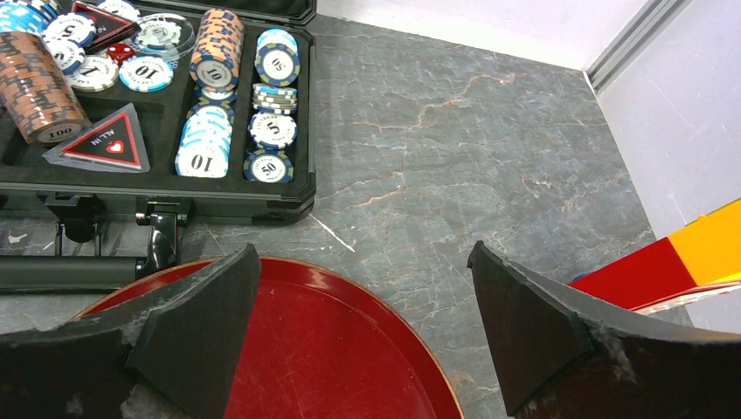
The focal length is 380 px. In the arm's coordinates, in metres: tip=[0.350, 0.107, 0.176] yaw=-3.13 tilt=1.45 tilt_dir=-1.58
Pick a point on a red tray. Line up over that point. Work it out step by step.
Red tray: pixel (338, 362)
Going straight down, the gripper lands at: (321, 345)
Offset right in the picture ≈ 0.014 m
Offset up in the picture ≈ -0.012 m
Picture right, in the arm's axes = (cos(yaw), sin(yaw)) = (cos(-3.13), sin(-3.13)) = (-1.000, -0.012)
Picture up, in the arm's axes = (-sin(yaw), cos(yaw)) = (0.012, -1.000)
Move = offset right × picture right + offset up × picture up = 0.014 × (-1.000, -0.012) + (-0.012) × (0.012, -1.000) = (-0.014, 0.012) m
Goal = tip + move = (0.350, 0.107) + (-0.014, 0.012) = (0.336, 0.119) m
Distance to move = √((-0.014)² + 0.012²) = 0.018 m
Lined up to begin with (within 0.02 m)? 0.018 < 0.02, so yes
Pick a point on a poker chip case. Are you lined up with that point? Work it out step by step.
Poker chip case: pixel (227, 200)
Going straight down, the gripper lands at: (321, 345)
Offset right in the picture ≈ -0.080 m
Offset up in the picture ≈ 0.089 m
Picture right, in the arm's axes = (cos(yaw), sin(yaw)) = (cos(-3.13), sin(-3.13)) = (-1.000, -0.012)
Picture up, in the arm's axes = (-sin(yaw), cos(yaw)) = (0.012, -1.000)
Move = offset right × picture right + offset up × picture up = -0.080 × (-1.000, -0.012) + 0.089 × (0.012, -1.000) = (0.081, -0.088) m
Goal = tip + move = (0.350, 0.107) + (0.081, -0.088) = (0.431, 0.019) m
Distance to move = √(0.081² + (-0.088)²) = 0.120 m
Lined up (within 0.02 m)? 0.120 ≥ 0.02, so no
